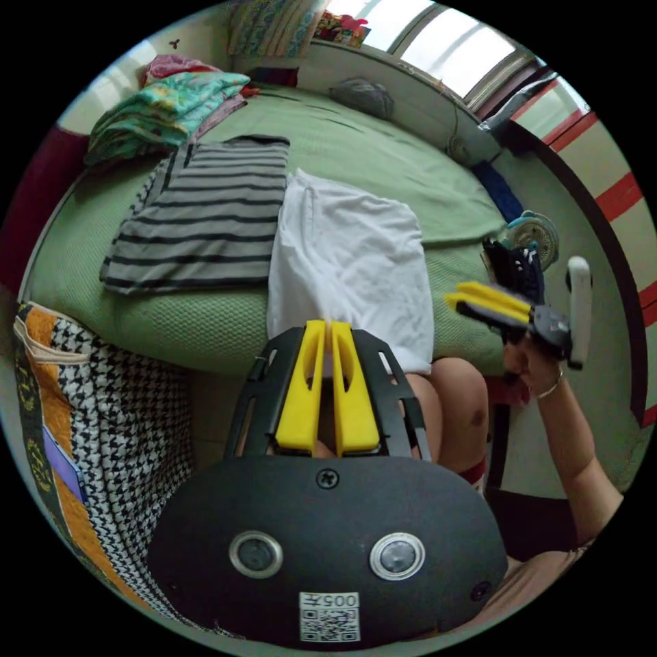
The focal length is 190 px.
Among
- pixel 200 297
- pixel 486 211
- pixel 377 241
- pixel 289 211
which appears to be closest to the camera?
pixel 200 297

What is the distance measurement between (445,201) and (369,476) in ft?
2.84

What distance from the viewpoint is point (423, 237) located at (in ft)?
1.41

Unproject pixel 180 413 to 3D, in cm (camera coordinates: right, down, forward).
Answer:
(-47.5, 25.2, 46.1)

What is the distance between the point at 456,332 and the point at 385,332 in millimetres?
200

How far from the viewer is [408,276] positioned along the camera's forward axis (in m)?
0.39

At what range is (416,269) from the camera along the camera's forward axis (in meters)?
0.40

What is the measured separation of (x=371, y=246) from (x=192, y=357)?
0.39 m

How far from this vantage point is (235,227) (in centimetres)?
27.0

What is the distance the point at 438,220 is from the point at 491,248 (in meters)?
0.23

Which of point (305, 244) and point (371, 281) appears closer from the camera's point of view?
point (305, 244)

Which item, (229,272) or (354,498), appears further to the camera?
(229,272)

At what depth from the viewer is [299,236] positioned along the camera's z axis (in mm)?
293

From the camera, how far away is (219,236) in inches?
10.15

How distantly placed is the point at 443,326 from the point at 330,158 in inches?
21.15

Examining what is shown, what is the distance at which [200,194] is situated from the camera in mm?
249

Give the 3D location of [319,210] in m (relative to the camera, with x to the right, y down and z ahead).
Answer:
(-0.024, -0.231, 0.322)

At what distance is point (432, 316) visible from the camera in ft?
1.25

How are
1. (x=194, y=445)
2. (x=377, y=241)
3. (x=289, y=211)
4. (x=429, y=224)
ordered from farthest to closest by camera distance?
(x=194, y=445), (x=429, y=224), (x=377, y=241), (x=289, y=211)

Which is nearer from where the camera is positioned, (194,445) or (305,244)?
(305,244)

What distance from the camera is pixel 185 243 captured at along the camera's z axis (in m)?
0.24

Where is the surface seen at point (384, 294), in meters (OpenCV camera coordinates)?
(0.102, -0.073, 0.358)

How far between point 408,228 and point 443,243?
0.12m
